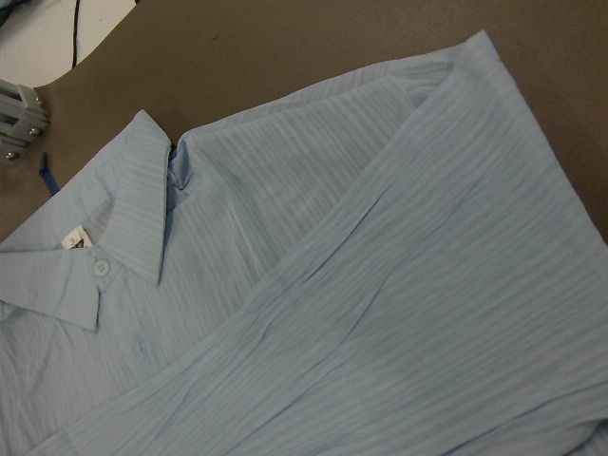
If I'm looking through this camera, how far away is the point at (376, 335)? 24.0 centimetres
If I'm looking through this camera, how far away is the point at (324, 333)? 25.3 centimetres
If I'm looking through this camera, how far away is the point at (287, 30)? 28.8 centimetres
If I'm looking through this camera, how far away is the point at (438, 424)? 22.1 centimetres
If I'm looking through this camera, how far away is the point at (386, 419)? 23.3 centimetres
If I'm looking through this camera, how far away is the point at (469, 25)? 24.0 centimetres
